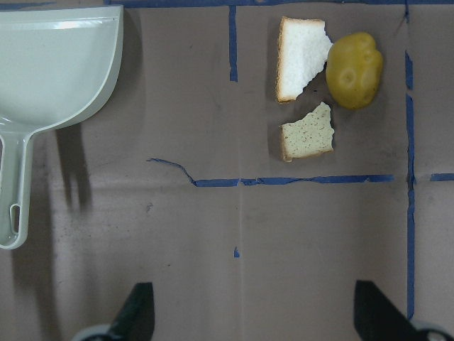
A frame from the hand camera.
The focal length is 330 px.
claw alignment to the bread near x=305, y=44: Right by 8.6 centimetres / up by 18.9 centimetres
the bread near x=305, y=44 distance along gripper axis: 28.5 centimetres
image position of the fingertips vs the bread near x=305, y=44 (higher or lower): Lower
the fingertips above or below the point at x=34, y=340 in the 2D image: Above
